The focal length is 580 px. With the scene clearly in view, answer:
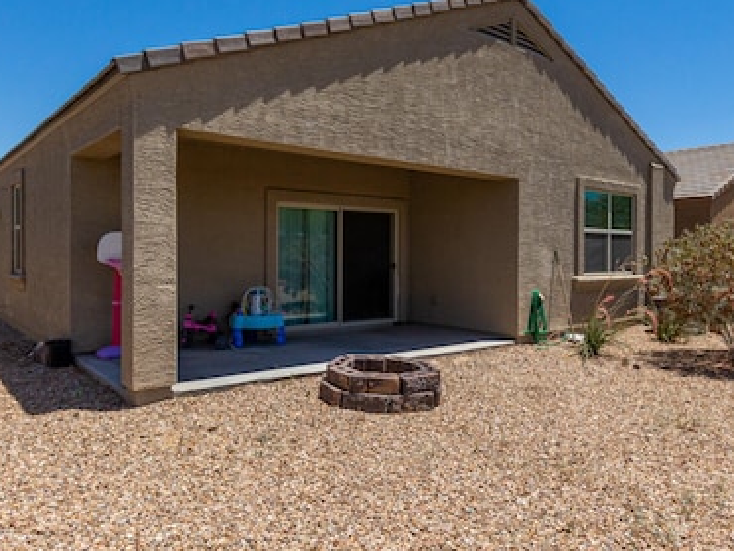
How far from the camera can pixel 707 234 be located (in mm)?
8912

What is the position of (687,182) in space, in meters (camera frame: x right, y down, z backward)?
(9.72, -2.82, -16.72)

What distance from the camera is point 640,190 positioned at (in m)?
12.1

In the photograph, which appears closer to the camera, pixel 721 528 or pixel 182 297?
pixel 721 528

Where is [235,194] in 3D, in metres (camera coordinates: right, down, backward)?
(-2.17, -1.38, -9.90)

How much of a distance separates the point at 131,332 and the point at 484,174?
231 inches

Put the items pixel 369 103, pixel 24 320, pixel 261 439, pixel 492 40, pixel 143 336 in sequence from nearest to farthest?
1. pixel 261 439
2. pixel 143 336
3. pixel 369 103
4. pixel 492 40
5. pixel 24 320

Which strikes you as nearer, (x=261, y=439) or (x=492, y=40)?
(x=261, y=439)

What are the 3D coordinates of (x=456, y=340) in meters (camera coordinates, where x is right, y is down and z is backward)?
(1.58, 1.11, -9.98)

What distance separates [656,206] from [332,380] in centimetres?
945

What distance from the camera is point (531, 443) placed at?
5189 mm

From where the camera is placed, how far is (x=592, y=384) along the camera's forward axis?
739 cm

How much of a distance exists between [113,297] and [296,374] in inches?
119

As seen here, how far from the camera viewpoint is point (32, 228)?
1056 centimetres

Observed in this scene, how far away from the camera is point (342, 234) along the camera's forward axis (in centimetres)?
1115

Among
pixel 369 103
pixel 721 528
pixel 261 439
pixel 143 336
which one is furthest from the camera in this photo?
pixel 369 103

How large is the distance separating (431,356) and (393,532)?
535 cm

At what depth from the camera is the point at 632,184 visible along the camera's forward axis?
11944 mm

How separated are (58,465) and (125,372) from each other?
5.79 ft

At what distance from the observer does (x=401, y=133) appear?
8.17 meters

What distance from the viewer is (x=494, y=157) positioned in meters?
9.47

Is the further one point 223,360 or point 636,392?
point 223,360

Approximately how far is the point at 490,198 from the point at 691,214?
8938mm
